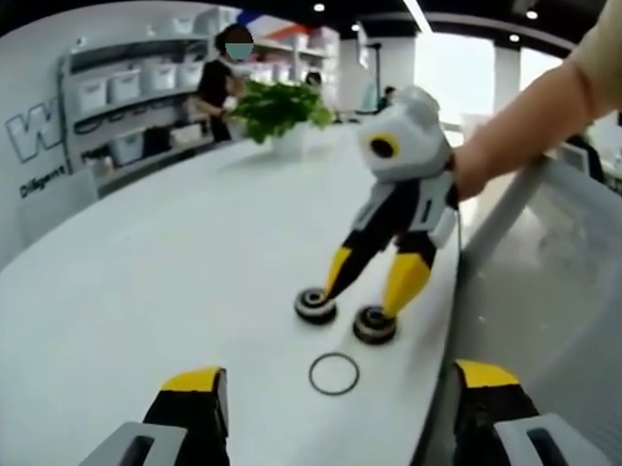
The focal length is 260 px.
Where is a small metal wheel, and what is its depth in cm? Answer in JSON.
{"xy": [313, 308], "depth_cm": 26.2}
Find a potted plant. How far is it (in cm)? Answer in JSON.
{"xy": [277, 110], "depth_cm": 77.5}
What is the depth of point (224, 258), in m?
0.372
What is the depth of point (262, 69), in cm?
267.6
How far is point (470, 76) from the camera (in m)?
3.714
